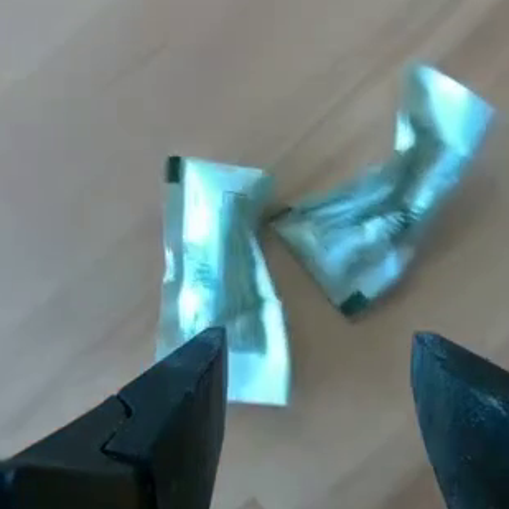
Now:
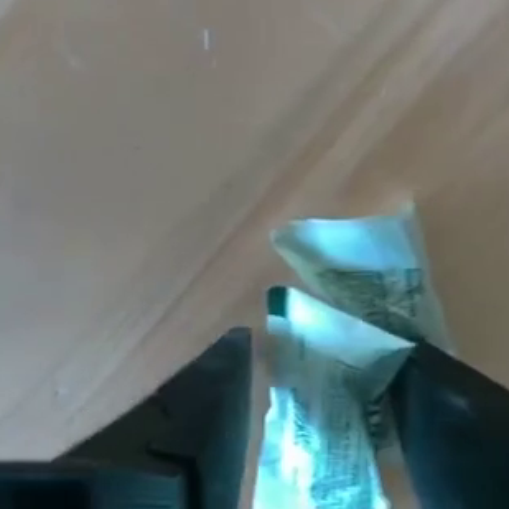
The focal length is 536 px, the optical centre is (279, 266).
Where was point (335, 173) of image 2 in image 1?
[429, 55]
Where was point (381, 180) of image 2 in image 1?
[462, 65]
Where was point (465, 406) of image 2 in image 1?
on the gripper
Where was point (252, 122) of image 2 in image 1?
[375, 9]
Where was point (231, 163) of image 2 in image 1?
[355, 37]
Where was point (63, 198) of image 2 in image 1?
[228, 45]
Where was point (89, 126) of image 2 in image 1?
out of view
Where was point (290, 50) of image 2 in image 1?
out of view
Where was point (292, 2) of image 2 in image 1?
out of view
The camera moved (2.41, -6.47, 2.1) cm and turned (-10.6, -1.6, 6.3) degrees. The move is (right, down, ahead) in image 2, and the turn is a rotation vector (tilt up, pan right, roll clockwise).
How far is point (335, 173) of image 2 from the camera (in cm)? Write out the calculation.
Same point in image 1: (429, 55)
Lens distortion: small
Without the rotation = (429, 55) rotated by (10.6, 1.6, -6.3) degrees = (429, -91)
Shift in y = -91 - 173 = -264 px
Pixels from centre = -91 - 266 = -357 px
Depth = (focal length * move down - pixels from centre * move ahead) / shift = (536 * (-6.47) - (-357) * 2.1) / (-264) = (-3467.92 - (-749.7)) / (-264) = -2718.22 / (-264) = 10.3 cm
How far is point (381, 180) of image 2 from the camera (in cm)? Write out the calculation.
Same point in image 1: (462, 65)
Lens distortion: small
Without the rotation = (462, 65) rotated by (10.6, 1.6, -6.3) degrees = (466, -84)
Shift in y = -84 - 180 = -264 px
Pixels from centre = -84 - 266 = -350 px
Depth = (focal length * move down - pixels from centre * move ahead) / shift = (536 * (-6.47) - (-350) * 2.1) / (-264) = (-3467.92 - (-735)) / (-264) = -2732.92 / (-264) = 10.4 cm
